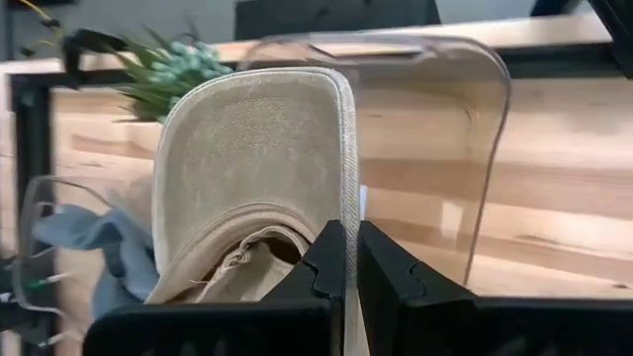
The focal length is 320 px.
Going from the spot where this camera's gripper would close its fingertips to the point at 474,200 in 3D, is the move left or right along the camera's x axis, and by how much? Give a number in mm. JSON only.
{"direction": "right", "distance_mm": 111}

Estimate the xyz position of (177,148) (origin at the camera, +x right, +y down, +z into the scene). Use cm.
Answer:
(-7.8, -1.6, 17.1)

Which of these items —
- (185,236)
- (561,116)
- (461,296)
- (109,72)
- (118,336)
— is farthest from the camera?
(109,72)

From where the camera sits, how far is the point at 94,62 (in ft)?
1.439

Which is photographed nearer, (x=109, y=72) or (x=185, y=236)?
(x=185, y=236)

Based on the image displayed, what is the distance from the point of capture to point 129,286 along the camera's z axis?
0.294 metres

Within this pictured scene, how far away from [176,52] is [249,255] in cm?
17.4

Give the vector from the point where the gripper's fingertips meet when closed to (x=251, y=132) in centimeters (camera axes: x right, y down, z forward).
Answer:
(-4.7, -4.2, 5.4)

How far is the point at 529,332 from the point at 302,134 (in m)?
0.127

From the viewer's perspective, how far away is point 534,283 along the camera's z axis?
0.791ft

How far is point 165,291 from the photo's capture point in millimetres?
163

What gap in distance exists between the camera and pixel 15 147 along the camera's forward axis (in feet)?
1.761

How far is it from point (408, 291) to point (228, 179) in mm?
129

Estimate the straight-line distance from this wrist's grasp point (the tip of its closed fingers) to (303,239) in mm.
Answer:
44

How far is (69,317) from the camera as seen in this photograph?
0.534 metres

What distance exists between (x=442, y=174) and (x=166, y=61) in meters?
0.234

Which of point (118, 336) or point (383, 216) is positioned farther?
point (383, 216)

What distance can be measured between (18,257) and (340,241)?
2.329 ft

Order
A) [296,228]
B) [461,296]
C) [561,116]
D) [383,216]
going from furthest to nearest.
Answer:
[383,216], [561,116], [296,228], [461,296]

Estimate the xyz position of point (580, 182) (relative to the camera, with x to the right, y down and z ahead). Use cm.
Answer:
(18.3, 0.3, 22.5)

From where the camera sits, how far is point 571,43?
21.1 centimetres

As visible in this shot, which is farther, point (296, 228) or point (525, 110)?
point (525, 110)

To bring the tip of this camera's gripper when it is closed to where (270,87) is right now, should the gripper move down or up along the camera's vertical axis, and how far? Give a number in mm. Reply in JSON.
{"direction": "up", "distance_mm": 63}

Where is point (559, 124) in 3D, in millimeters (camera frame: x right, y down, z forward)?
(170, -39, 228)

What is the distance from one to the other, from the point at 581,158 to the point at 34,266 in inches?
29.74

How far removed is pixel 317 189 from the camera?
0.478 feet

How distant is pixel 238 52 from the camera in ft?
1.107
